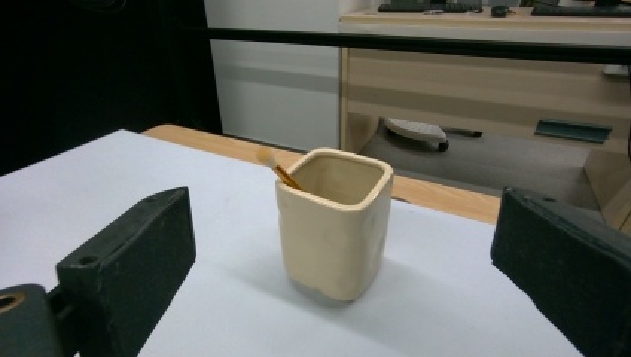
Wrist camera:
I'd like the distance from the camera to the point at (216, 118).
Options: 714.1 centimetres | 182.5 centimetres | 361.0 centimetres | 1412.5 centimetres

182.5 centimetres

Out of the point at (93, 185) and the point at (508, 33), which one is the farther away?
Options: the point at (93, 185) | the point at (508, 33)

the point at (508, 33)

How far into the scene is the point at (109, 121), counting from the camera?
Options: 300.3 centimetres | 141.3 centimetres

141.3 centimetres

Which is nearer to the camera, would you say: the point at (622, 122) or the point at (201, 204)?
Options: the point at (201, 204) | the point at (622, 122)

the point at (201, 204)

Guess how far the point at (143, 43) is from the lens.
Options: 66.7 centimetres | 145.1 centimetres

145.1 centimetres

